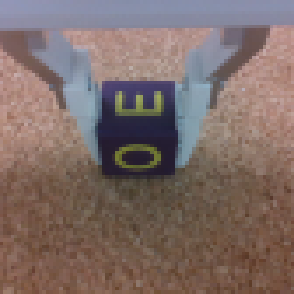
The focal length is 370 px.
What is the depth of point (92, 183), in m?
0.181
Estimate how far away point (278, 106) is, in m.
0.226
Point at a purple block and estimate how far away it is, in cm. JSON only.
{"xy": [138, 131], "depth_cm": 16.5}
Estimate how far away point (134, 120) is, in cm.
16.7
